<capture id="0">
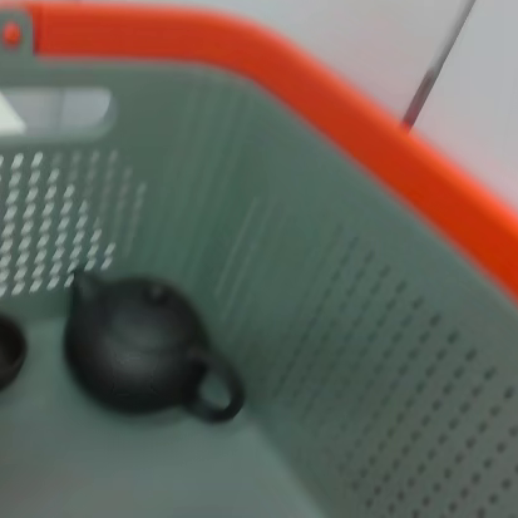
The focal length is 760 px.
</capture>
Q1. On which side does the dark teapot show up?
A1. Left

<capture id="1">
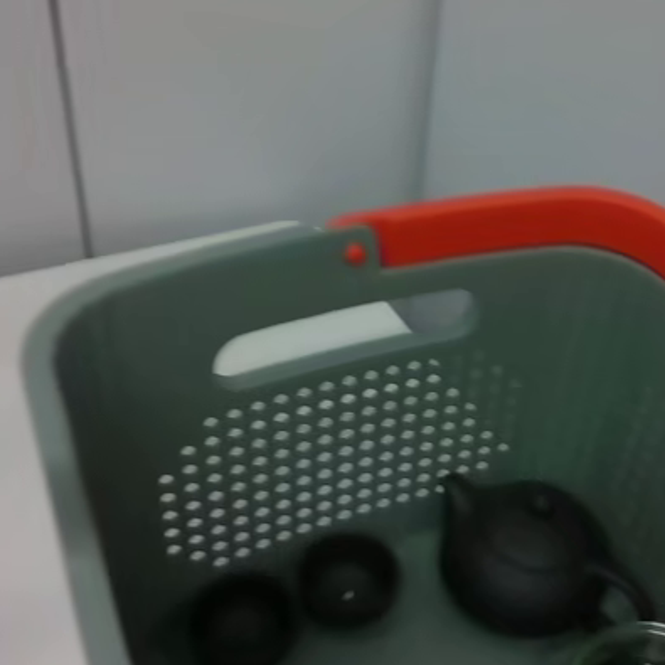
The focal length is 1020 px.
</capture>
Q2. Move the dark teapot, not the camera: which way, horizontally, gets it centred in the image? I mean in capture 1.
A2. Left

